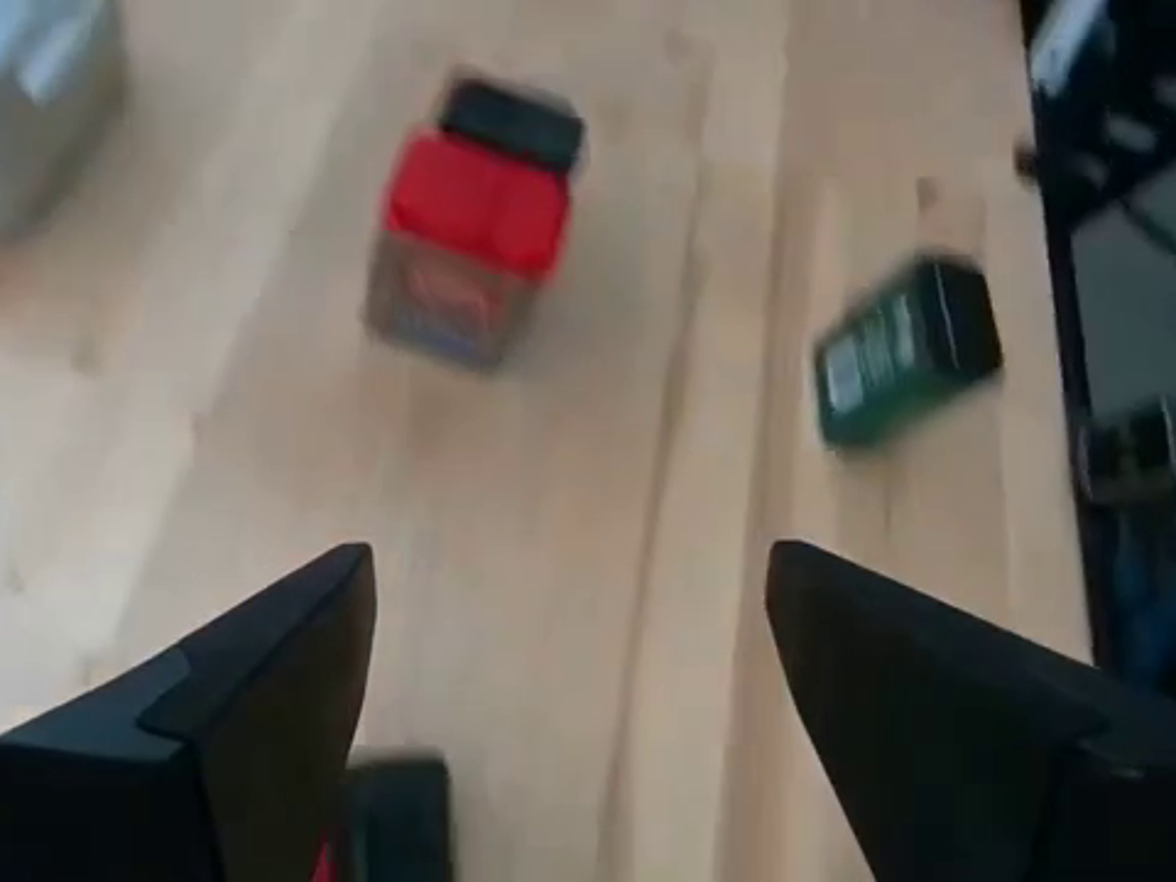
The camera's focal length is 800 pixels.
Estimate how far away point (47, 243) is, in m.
0.321
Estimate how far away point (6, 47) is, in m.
0.258
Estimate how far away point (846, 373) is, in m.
0.375
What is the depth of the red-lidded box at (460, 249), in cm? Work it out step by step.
True size ≈ 6.1 cm
Edges: (384, 222), (545, 280)
Size in the image = √((545 − 384)² + (280 − 222)²) = 171 px
Distance from the camera = focal length × true size / size in the image = 800 × 6.1 / 171 = 28.5 cm
